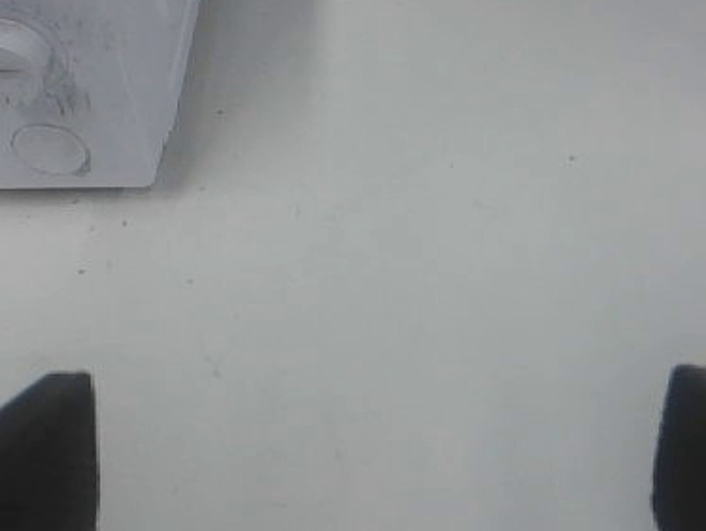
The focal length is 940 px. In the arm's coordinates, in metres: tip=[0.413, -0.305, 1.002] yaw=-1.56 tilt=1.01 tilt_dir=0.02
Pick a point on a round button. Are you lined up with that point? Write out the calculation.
Round button: pixel (53, 146)
Spot straight below the gripper: below the image
Gap right in the image ≈ -0.152 m
Gap up in the image ≈ 0.249 m
Image right, in the arm's axes = (cos(yaw), sin(yaw)) = (cos(-1.56), sin(-1.56)) = (0.011, -1.000)
Image up, in the arm's axes = (-sin(yaw), cos(yaw)) = (1.000, 0.011)
Move = gap right × image right + gap up × image up = -0.152 × (0.011, -1.000) + 0.249 × (1.000, 0.011) = (0.247, 0.155) m
New position = tip + move = (0.413, -0.305) + (0.247, 0.155) = (0.660, -0.150) m
Length of the move = √(0.247² + 0.155²) = 0.292 m
Lined up (within 0.02 m)? 0.292 ≥ 0.02, so no
